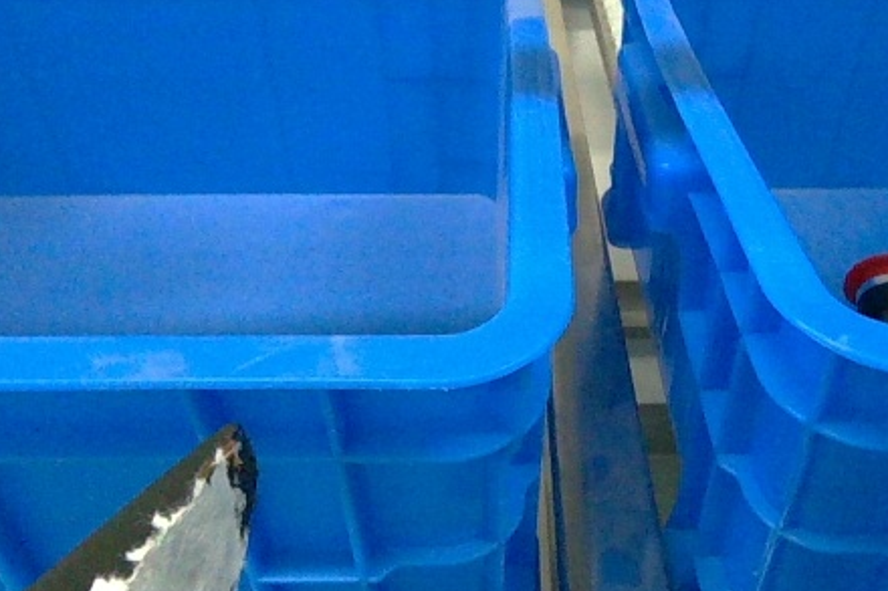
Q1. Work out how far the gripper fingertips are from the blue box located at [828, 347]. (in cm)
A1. 8.7

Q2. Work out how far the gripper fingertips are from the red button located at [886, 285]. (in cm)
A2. 34.1

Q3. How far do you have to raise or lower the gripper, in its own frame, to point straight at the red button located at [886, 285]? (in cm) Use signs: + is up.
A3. -13.9

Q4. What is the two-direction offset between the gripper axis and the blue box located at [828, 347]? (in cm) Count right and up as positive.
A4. [5.3, -2.9]

